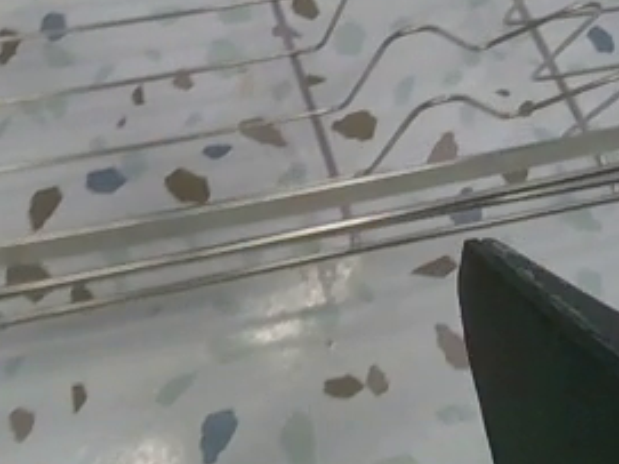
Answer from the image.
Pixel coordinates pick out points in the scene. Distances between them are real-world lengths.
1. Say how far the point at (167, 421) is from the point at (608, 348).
Around 0.234 m, point to point.
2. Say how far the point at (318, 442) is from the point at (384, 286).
Around 0.065 m, point to point.
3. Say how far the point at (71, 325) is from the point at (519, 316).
Around 0.230 m, point to point.
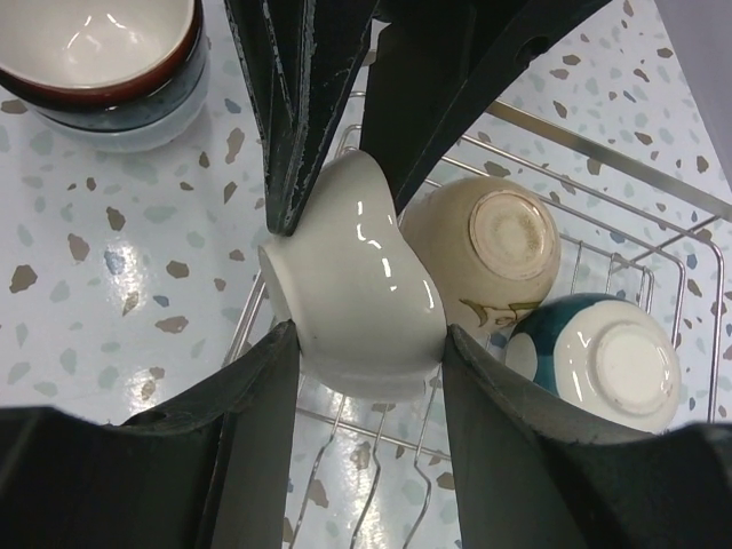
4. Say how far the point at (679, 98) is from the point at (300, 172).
Around 0.502 m, point to point.
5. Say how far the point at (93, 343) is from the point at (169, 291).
Around 0.059 m, point to point.
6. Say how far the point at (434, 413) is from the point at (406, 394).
Around 0.198 m, point to point.
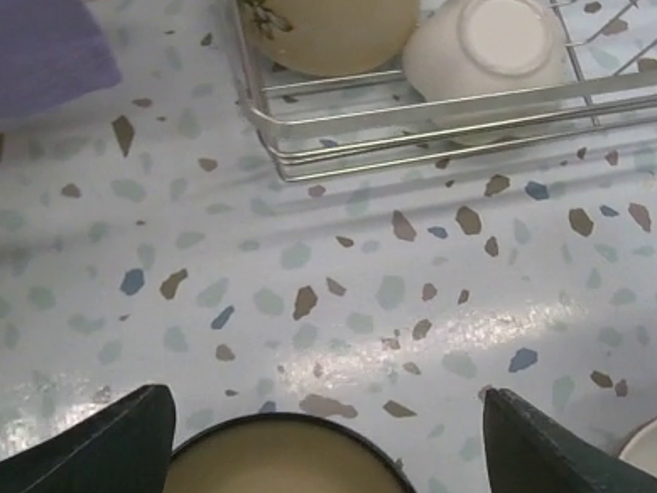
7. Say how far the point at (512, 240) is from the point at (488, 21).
Around 0.125 m, point to point.
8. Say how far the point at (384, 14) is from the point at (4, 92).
Around 0.202 m, point to point.
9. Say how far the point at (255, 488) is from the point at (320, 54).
Around 0.234 m, point to point.
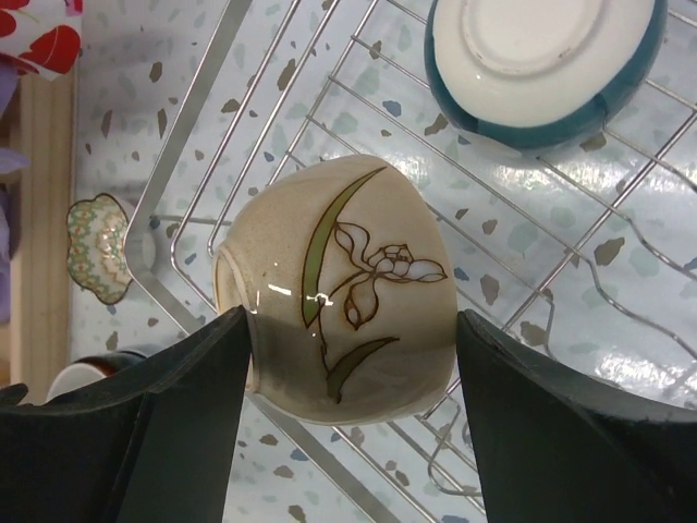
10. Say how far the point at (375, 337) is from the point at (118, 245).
Around 0.373 m, point to point.
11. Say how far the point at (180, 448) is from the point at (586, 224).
Around 0.257 m, point to point.
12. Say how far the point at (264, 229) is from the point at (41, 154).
Around 0.385 m, point to point.
